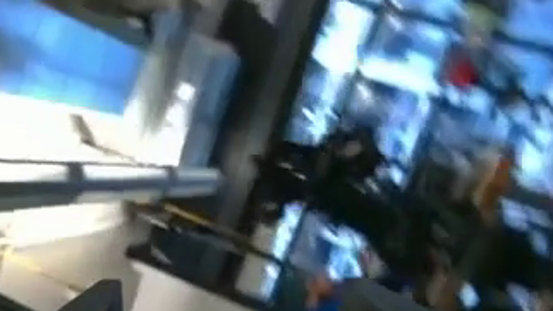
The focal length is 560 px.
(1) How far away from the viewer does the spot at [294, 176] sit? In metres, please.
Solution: 0.67
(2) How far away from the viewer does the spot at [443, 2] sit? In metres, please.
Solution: 4.24
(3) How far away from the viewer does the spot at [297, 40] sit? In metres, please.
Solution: 4.49
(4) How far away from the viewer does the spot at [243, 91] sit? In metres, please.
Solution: 4.51
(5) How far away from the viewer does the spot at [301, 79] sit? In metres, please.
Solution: 4.47
